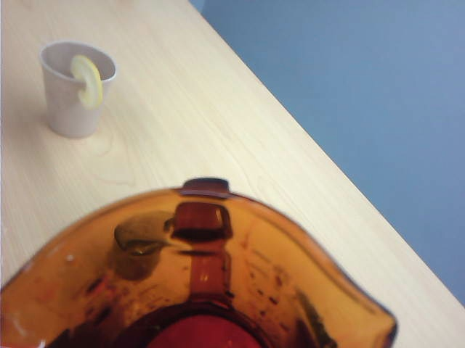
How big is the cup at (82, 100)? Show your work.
Real size ~ 10.8 cm
Endpoints: (75, 41), (87, 136)
Apparent size = sqrt((87 - 75)**2 + (136 - 41)**2) = 96 px
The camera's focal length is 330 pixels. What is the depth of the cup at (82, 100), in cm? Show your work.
Depth = focal length * real size / apparent size = 330 * 10.8 / 96 = 37.1 cm
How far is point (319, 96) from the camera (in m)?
0.666
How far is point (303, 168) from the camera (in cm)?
57.3
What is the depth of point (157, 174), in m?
0.422
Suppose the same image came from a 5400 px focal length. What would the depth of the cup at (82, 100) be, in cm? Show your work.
Depth = focal length * real size / apparent size = 5400 * 10.8 / 96 = 607.5 cm
